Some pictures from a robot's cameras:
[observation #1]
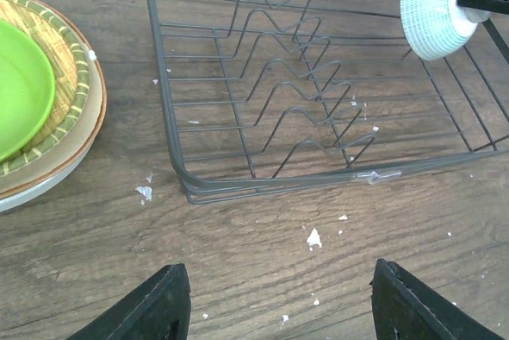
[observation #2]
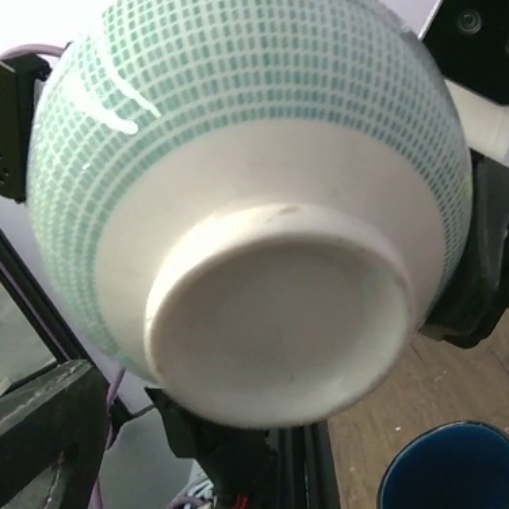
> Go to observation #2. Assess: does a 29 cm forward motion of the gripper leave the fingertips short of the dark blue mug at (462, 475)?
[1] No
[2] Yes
1
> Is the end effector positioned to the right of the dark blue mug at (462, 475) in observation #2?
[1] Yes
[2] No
2
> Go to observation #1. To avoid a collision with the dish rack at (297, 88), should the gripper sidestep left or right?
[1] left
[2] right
1
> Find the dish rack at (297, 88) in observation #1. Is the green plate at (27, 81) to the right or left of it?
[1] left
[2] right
1
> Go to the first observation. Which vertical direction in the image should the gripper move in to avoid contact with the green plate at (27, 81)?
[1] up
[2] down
2
